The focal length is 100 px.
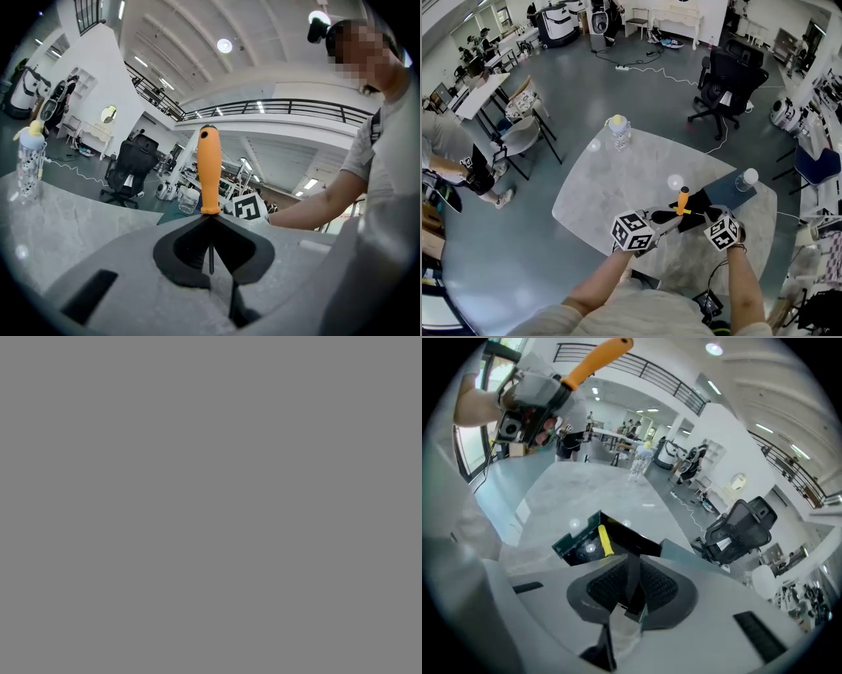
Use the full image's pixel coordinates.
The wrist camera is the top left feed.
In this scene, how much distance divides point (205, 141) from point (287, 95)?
3.653 metres

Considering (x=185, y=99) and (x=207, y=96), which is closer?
(x=207, y=96)

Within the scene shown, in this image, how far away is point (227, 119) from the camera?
2.611 m

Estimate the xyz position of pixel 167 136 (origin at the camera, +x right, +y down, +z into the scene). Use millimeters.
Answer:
(-2671, -1751, 5768)

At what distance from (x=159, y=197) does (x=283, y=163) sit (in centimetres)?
415.4

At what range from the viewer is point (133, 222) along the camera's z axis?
346 millimetres

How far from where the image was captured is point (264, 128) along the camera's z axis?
1.912 meters

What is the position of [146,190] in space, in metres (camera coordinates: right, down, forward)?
(-1.723, 0.704, 2.390)

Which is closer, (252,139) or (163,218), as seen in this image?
(163,218)

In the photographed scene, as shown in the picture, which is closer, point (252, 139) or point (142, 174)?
point (142, 174)

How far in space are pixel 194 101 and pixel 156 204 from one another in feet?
21.246

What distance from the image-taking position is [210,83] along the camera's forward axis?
5119mm

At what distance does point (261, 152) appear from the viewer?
333.6 centimetres

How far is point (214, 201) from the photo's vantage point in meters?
0.105

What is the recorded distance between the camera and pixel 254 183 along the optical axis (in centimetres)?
617.7

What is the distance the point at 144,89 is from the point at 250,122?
18.239 ft

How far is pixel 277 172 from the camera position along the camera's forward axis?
13.703 feet
